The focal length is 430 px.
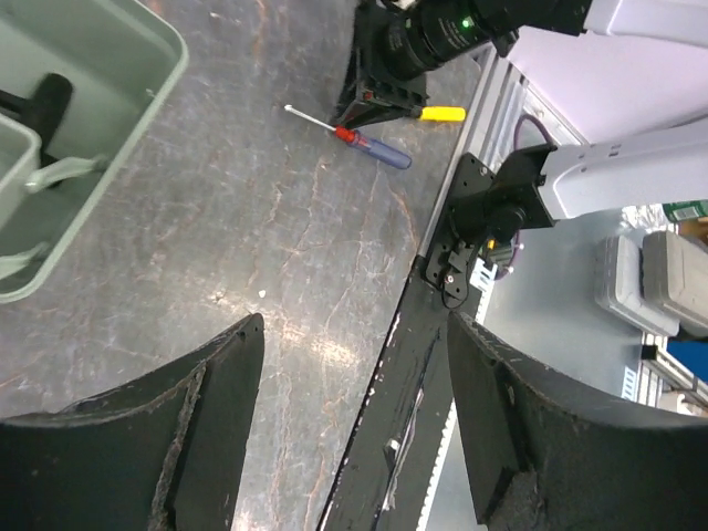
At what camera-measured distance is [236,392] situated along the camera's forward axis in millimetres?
115

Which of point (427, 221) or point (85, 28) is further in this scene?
point (427, 221)

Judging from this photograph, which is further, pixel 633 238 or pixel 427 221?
pixel 633 238

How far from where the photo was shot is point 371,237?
19.71 inches

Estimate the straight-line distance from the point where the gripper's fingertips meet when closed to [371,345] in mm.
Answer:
338

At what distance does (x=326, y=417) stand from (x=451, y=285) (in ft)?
0.72

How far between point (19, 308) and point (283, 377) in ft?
0.72

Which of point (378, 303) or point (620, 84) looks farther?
point (620, 84)

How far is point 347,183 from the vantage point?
495mm

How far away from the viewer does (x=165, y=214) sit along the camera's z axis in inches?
15.23

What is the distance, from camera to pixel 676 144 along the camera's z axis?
13.76 inches

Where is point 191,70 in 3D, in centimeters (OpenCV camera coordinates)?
(-16.4, -19.1, 41.9)

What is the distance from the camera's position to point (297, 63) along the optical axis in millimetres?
482

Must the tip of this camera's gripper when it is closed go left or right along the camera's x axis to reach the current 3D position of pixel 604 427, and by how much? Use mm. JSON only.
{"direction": "right", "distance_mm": 32}

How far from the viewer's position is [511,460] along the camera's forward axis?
0.09m

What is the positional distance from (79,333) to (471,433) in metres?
0.34

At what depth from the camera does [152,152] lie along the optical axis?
1.274 feet

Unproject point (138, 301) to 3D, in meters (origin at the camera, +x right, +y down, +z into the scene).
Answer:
(-0.188, 0.029, 0.365)

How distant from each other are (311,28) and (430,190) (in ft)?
0.79

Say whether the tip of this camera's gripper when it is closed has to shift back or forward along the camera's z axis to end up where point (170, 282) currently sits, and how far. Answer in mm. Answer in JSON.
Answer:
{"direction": "forward", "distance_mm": 232}

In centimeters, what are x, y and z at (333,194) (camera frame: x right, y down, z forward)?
(-3.0, -8.1, 48.3)

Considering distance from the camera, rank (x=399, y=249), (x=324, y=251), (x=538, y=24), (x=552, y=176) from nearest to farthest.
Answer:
(x=538, y=24) < (x=552, y=176) < (x=324, y=251) < (x=399, y=249)

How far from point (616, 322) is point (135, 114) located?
30.35 inches

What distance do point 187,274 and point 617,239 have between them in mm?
664

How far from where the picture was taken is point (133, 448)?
0.206ft

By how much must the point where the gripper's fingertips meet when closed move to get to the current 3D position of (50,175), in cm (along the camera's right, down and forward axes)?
(-16.3, -6.8, 7.9)

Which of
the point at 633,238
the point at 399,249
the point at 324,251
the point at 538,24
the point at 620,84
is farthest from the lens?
the point at 633,238
